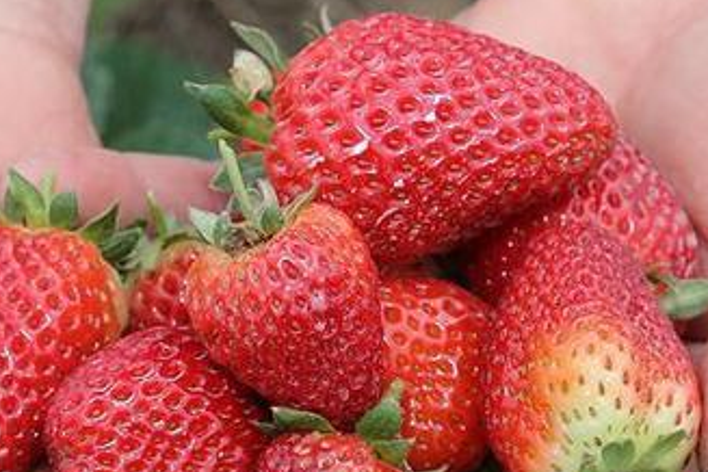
- How far away does the strawberry @ (414, 126) sit from the point where this was shot in m? Round it. Just the number.
= 0.43
- How far away does the spot at (587, 431) sit from the point where this was shot in m? Round it. Just the number.
= 0.40
- How far away does the spot at (691, 304) sit from the point where this was shot in m? Round it. Just the number.
= 0.44
- How far away does the spot at (351, 148) sit from the point where this was shot in m? Round it. Just the number.
= 0.43
- How far away does the spot at (516, 349) sit from the point where this was shot in m? Round it. Just the number.
= 0.42
- What is the direct line distance between the strawberry @ (414, 126) and the spot at (691, 304) in m? Round it. Just the number.
= 0.05
